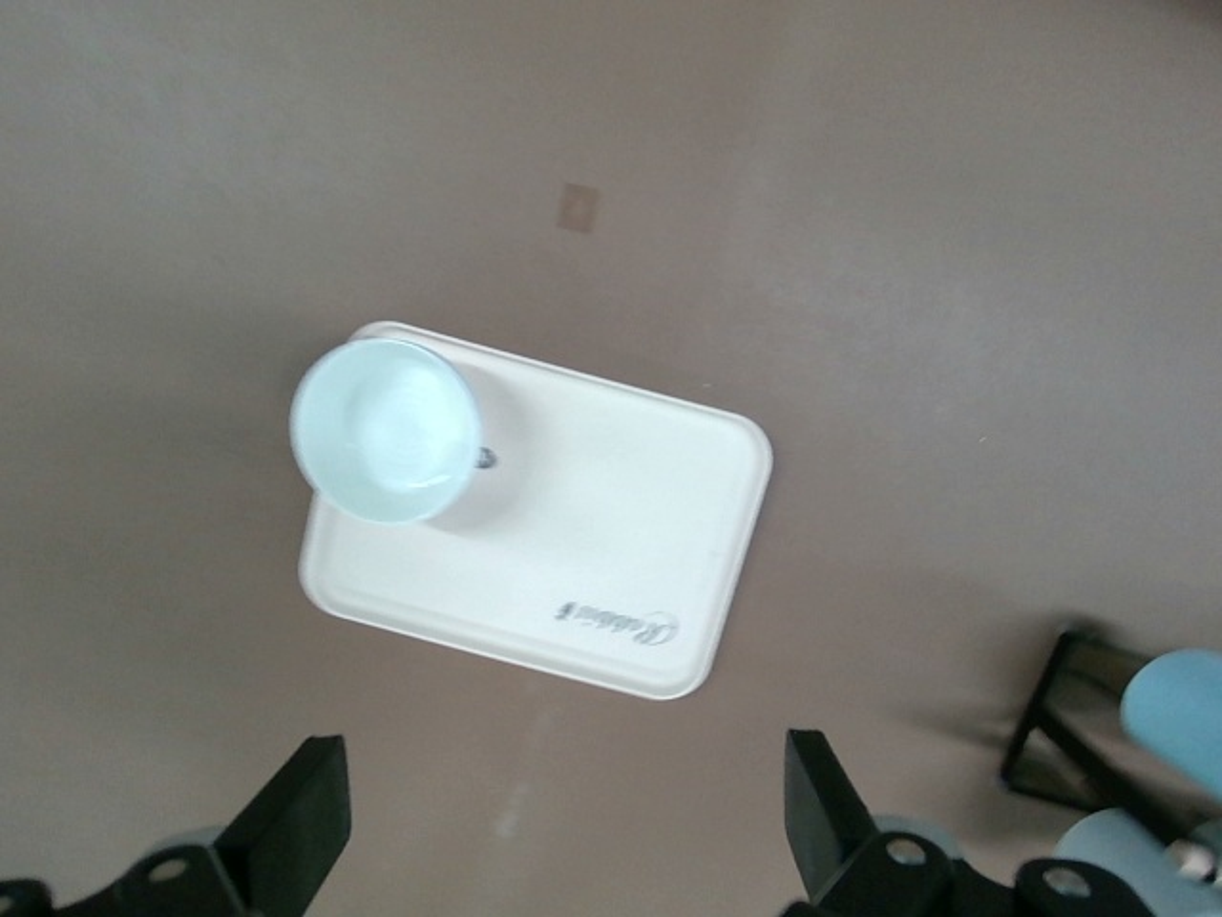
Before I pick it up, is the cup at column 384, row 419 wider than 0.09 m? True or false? true
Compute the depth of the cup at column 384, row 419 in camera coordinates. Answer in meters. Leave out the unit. 0.504
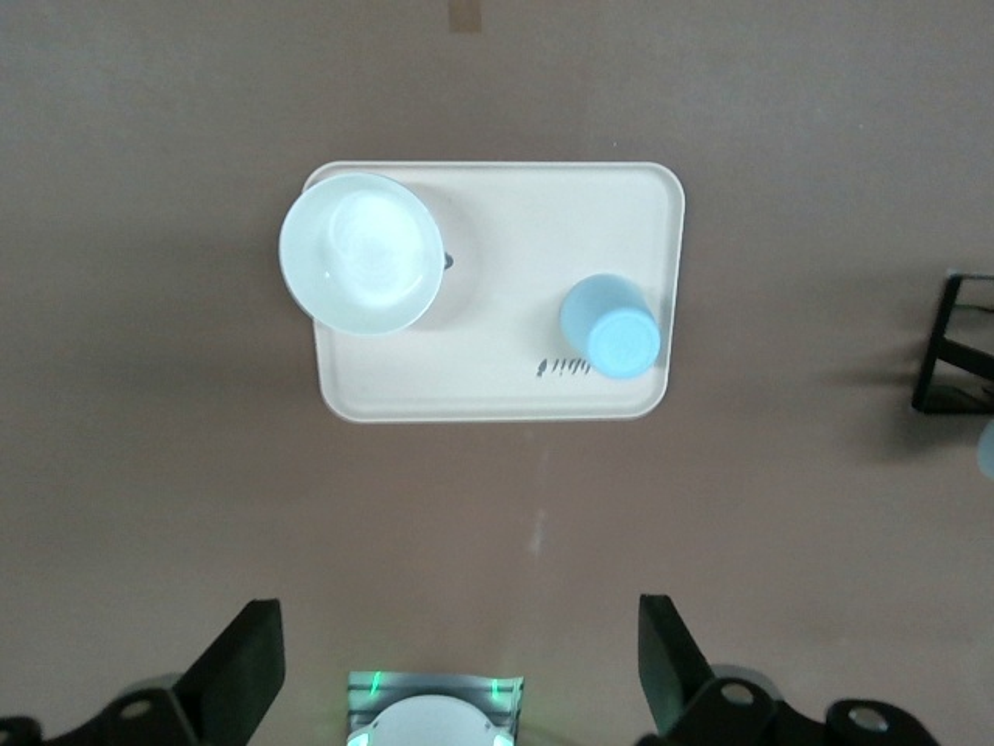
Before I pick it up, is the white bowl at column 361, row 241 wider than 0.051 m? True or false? true
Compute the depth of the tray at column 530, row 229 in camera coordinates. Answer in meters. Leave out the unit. 0.492
